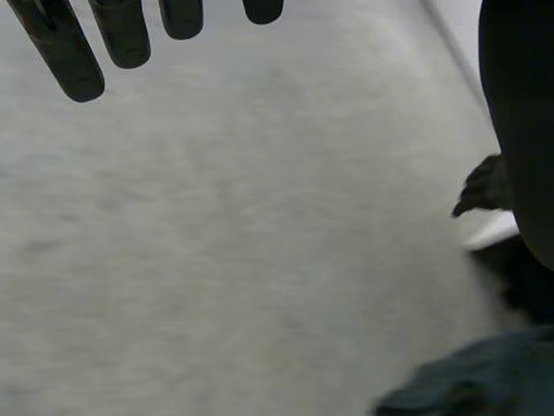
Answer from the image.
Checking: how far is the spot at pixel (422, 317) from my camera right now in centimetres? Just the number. 132.0
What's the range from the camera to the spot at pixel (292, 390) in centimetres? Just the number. 90.7
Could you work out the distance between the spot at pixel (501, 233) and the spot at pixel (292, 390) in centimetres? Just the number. 103.5
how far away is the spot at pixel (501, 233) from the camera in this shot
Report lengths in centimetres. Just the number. 161.8
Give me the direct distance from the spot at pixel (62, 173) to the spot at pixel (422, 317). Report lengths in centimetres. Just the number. 97.3
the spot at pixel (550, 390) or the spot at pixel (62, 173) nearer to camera spot at pixel (550, 390)
